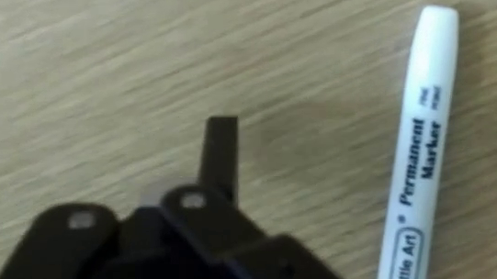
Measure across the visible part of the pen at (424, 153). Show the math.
Physical size ≈ 1.2 cm
Edges: (396, 149), (443, 156)
Size in the image = sqrt((443 - 396)^2 + (156 - 149)^2) = 48 px
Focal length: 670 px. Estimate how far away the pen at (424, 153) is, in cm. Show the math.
Distance from the camera = focal length * physical size / size in the image = 670 * 1.2 / 48 = 16.8 cm
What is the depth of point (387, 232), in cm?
17.3
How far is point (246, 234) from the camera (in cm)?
10.9
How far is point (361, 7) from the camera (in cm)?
16.9
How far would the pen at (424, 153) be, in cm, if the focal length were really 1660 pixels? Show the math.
Distance from the camera = focal length * physical size / size in the image = 1660 * 1.2 / 48 = 41.5 cm
